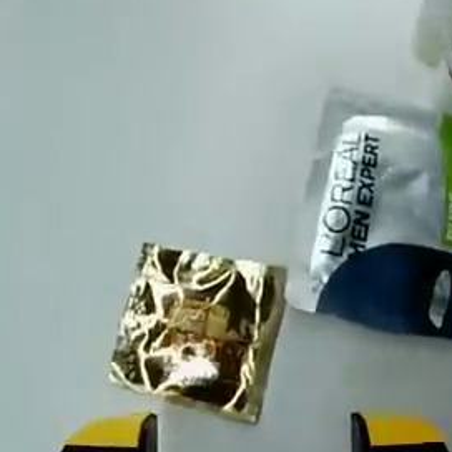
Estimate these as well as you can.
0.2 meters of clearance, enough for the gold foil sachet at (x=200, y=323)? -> yes
